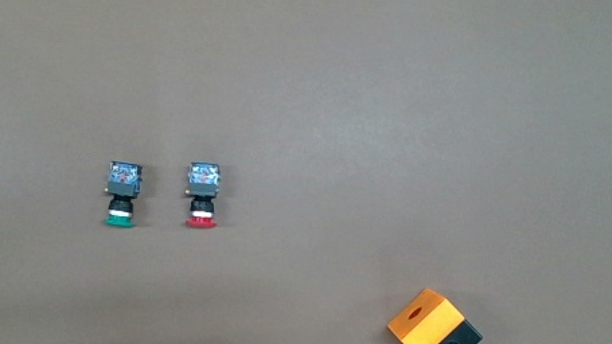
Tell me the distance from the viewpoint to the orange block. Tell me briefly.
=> 23.4in from the camera.
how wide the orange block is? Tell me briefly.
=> Around 2.8in across.
